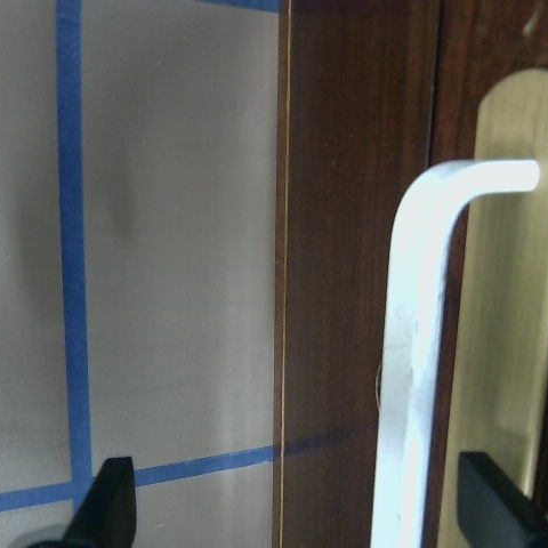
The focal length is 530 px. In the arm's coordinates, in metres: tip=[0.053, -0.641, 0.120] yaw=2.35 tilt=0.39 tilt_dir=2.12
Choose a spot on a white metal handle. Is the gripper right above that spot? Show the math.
White metal handle: at (412, 343)
Where the gripper would land: (185, 344)
Gap right in the picture: about 0.016 m
Gap up in the picture: about 0.047 m
Picture right, in the arm's axes = (cos(yaw), sin(yaw)) = (cos(2.35), sin(2.35)) = (-0.703, 0.711)
Picture up, in the arm's axes = (-sin(yaw), cos(yaw)) = (-0.711, -0.703)
Move = gap right * picture right + gap up * picture up = 0.016 * (-0.703, 0.711) + 0.047 * (-0.711, -0.703) = (-0.045, -0.022) m
Goal = tip + move = (0.053, -0.641) + (-0.045, -0.022) = (0.008, -0.663) m
Distance to move = sqrt((-0.045)^2 + (-0.022)^2) = 0.050 m
Lined up (within 0.02 m)? 0.050 >= 0.02, so no
